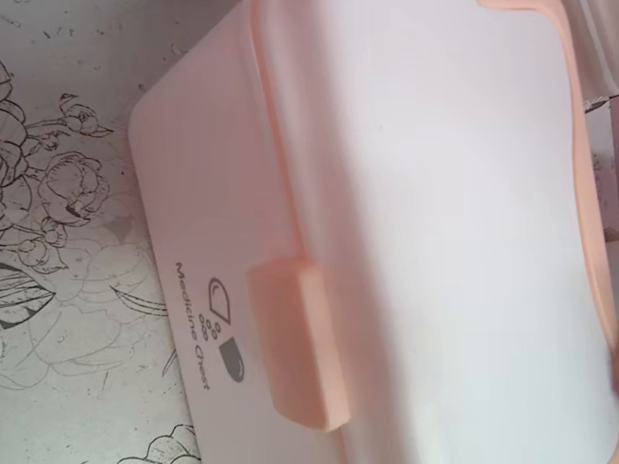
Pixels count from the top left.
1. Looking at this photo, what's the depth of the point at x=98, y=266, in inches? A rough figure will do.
9 in
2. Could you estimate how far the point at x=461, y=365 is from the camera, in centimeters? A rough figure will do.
14 cm
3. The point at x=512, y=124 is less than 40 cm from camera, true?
Yes
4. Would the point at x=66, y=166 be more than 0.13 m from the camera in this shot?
Yes
